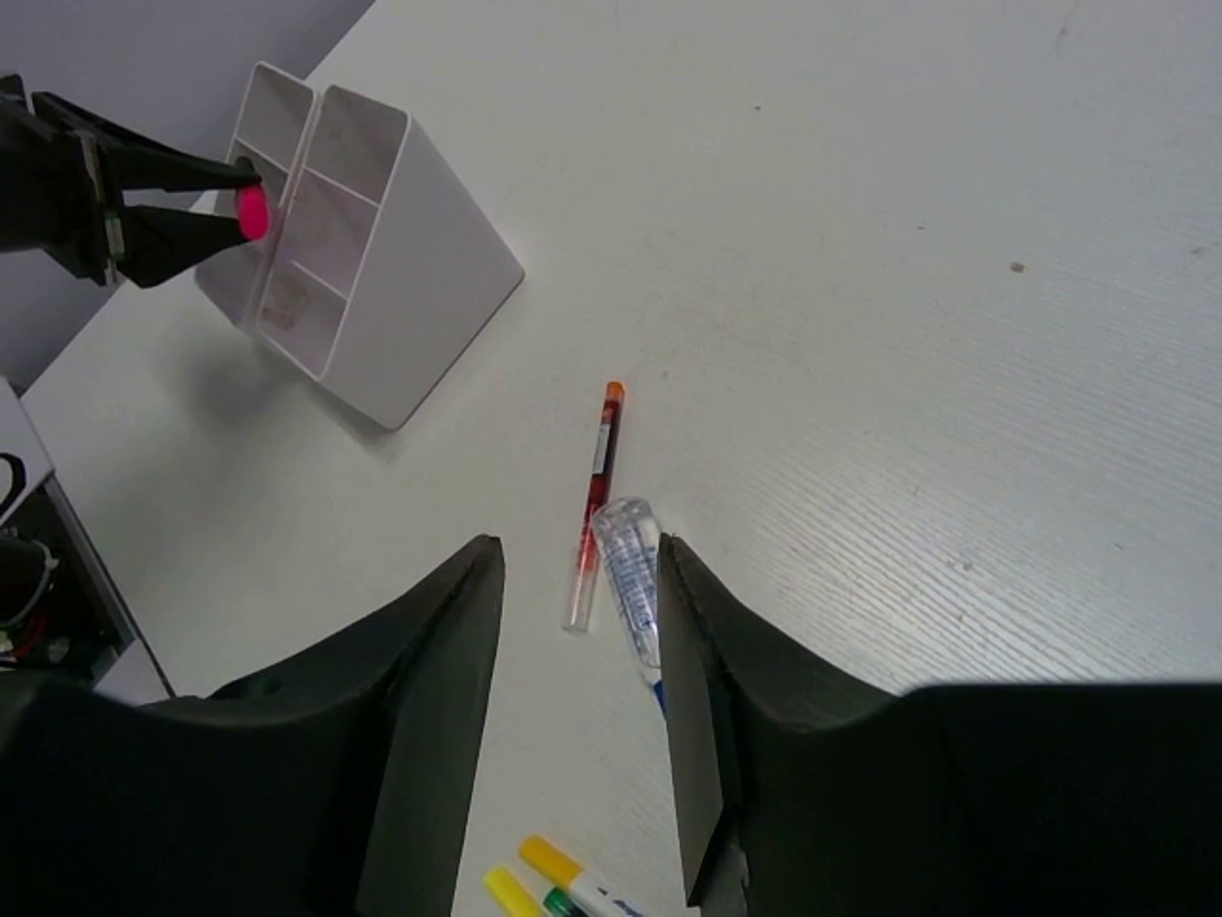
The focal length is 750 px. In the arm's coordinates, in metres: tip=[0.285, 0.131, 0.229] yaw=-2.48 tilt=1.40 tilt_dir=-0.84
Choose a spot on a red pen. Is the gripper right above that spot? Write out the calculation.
Red pen: at (613, 402)
Spot straight below the gripper: (786, 727)
Offset right in the picture ≈ -0.078 m
Offset up in the picture ≈ 0.180 m
Picture right, in the arm's axes = (cos(yaw), sin(yaw)) = (cos(-2.48), sin(-2.48)) = (-0.789, -0.614)
Picture up, in the arm's axes = (-sin(yaw), cos(yaw)) = (0.614, -0.789)
Move = offset right × picture right + offset up × picture up = -0.078 × (-0.789, -0.614) + 0.180 × (0.614, -0.789) = (0.172, -0.094) m
Goal = tip + move = (0.285, 0.131) + (0.172, -0.094) = (0.457, 0.037) m
Distance to move = √(0.172² + (-0.094)²) = 0.196 m
Lined up (within 0.02 m)? 0.196 ≥ 0.02, so no
